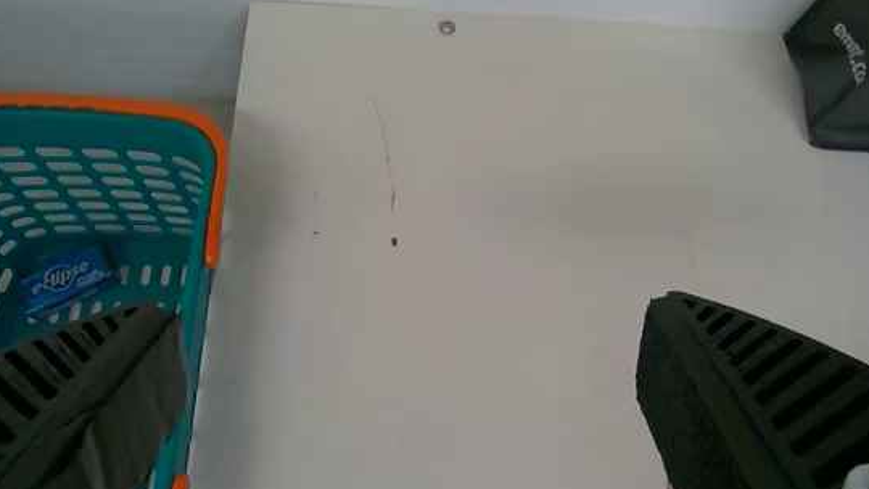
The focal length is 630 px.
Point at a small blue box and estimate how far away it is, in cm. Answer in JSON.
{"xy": [68, 277], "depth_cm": 55.3}
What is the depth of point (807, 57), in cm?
60.5
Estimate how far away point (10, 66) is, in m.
0.589
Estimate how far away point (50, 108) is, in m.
0.434
